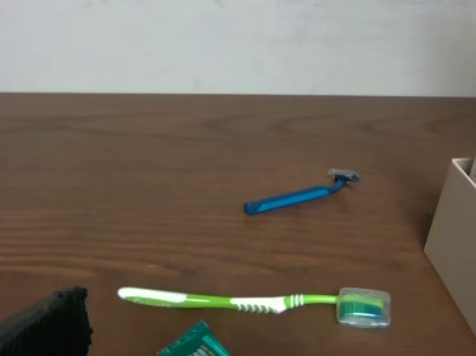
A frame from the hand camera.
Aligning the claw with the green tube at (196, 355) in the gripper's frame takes 49 millimetres left and 145 millimetres down.
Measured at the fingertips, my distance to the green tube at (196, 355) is 183 millimetres.
